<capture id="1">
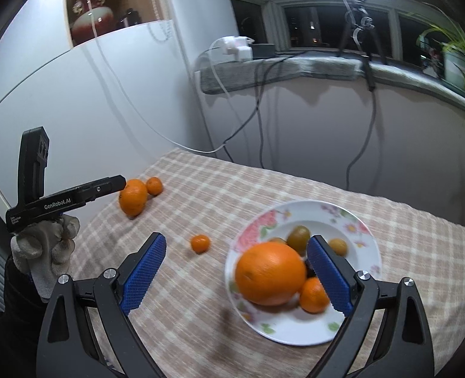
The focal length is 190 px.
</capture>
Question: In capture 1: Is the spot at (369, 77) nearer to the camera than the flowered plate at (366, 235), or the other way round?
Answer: the flowered plate at (366, 235)

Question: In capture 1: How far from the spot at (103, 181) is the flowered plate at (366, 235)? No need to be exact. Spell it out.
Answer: three hundred sixteen millimetres

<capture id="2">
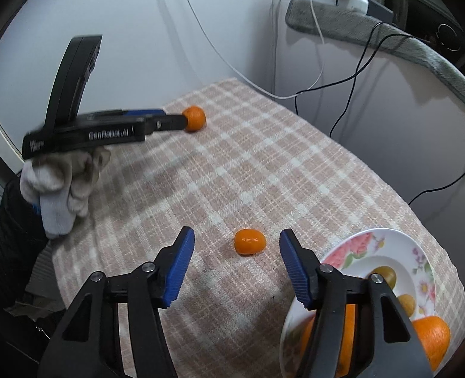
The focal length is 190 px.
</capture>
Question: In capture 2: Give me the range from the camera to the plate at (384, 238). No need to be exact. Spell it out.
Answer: one hundred twenty-five millimetres

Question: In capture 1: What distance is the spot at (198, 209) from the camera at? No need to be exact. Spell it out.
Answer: three hundred eighteen millimetres

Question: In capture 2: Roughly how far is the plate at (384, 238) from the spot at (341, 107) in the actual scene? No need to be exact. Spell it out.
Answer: three hundred twenty-three millimetres

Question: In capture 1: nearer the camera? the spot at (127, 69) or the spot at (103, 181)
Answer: the spot at (103, 181)

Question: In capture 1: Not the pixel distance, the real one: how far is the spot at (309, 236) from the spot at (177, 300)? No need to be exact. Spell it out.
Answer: one hundred eighty-four millimetres

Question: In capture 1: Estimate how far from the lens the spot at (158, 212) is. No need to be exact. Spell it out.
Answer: three hundred thirty-four millimetres

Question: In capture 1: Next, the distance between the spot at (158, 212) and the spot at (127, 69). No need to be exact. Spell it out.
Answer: three hundred sixty-four millimetres

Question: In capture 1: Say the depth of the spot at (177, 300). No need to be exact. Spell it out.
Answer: one hundred ninety-nine millimetres

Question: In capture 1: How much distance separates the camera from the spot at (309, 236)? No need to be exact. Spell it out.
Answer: two hundred two millimetres

